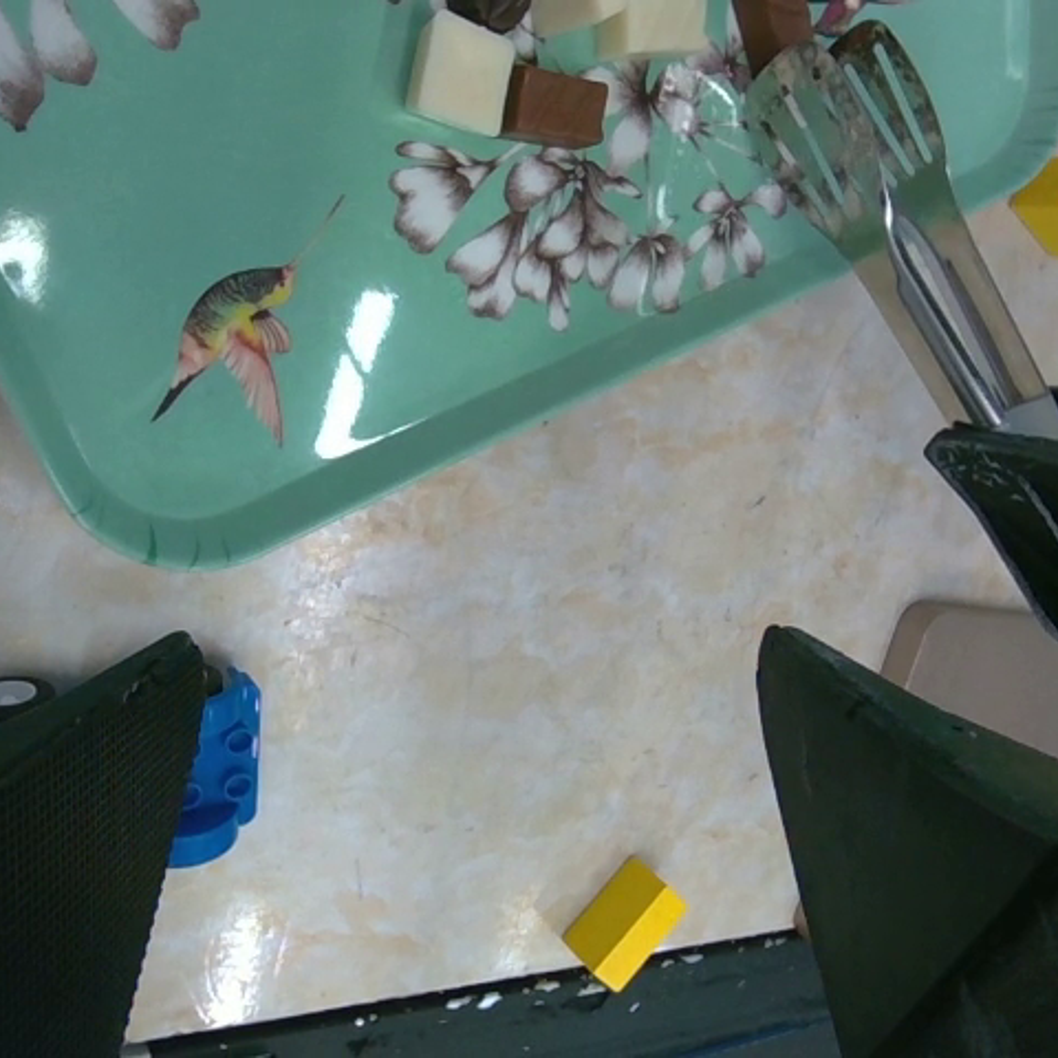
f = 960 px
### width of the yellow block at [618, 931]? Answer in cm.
3.3

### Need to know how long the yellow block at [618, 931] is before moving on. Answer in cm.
4.8

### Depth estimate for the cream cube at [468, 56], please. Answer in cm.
26.8

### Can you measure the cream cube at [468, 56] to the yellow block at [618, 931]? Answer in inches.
13.9

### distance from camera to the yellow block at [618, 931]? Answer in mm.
419

